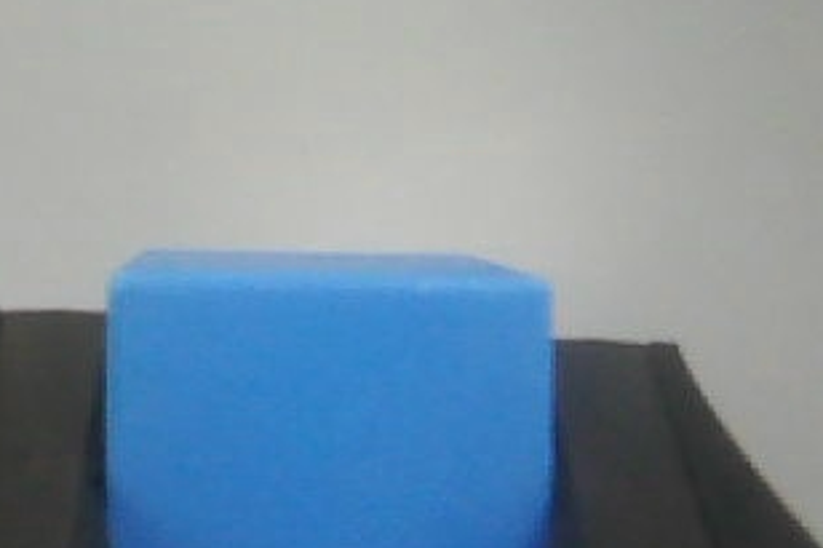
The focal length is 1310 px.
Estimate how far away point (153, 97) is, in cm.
139.8
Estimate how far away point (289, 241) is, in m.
1.29
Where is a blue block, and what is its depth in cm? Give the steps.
Position in the image: (327, 423)
Endpoints: (108, 491), (549, 491)
Apparent span = 549 - 108 = 441 px
Actual span ≈ 3.8 cm
Distance from the camera = focal length × actual span / apparent span = 1310 × 3.8 / 441 = 11.3 cm
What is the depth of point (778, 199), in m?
1.31
